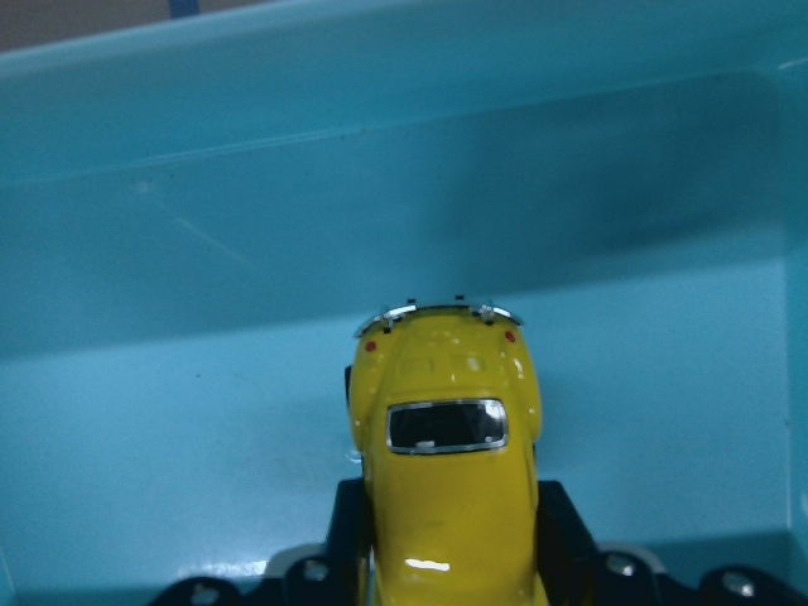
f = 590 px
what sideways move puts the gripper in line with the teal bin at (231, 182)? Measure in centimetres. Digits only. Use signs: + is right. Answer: -7.1
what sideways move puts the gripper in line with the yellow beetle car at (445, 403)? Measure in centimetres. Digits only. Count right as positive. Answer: -0.3
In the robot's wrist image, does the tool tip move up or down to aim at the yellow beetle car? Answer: up
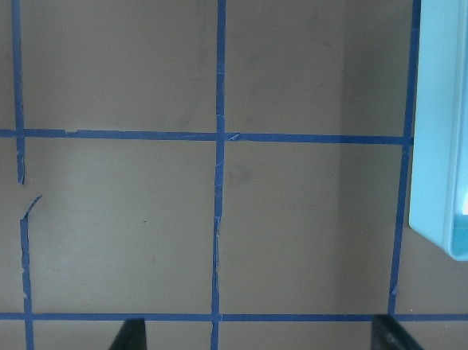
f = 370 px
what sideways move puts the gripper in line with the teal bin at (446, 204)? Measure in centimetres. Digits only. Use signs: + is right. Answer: 22.4
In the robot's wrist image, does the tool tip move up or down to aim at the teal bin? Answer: up
